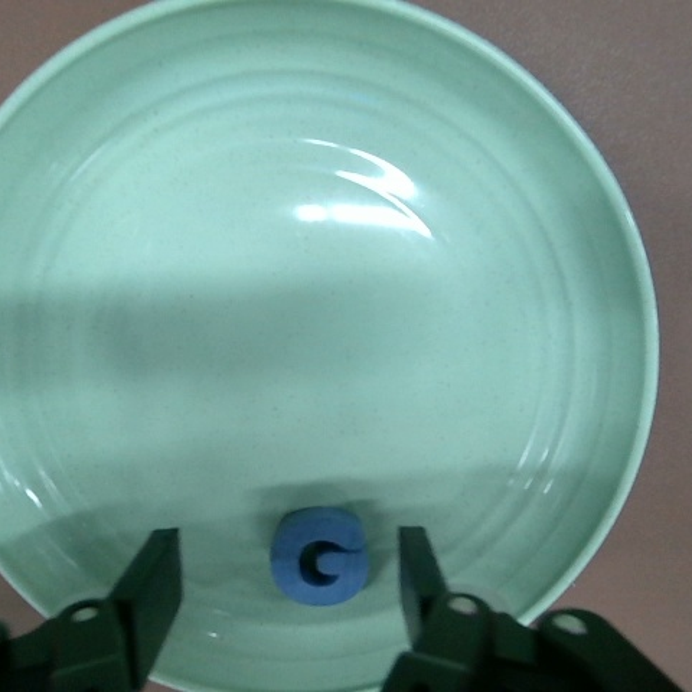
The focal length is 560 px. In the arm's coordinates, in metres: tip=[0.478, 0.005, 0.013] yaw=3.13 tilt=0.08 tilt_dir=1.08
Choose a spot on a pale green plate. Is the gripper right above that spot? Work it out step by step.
Pale green plate: at (271, 258)
Spot straight below the gripper: (290, 536)
Offset right in the picture ≈ -0.004 m
Offset up in the picture ≈ 0.084 m
Picture right, in the arm's axes = (cos(yaw), sin(yaw)) = (cos(3.13), sin(3.13)) = (-1.000, 0.012)
Picture up, in the arm's axes = (-sin(yaw), cos(yaw)) = (-0.012, -1.000)
Move = offset right · picture right + offset up · picture up = -0.004 · (-1.000, 0.012) + 0.084 · (-0.012, -1.000) = (0.003, -0.084) m
Goal = tip + move = (0.478, 0.005) + (0.003, -0.084) = (0.481, -0.079) m
Length of the move = √(0.003² + (-0.084)²) = 0.084 m
Lined up (within 0.02 m)? 0.084 ≥ 0.02, so no
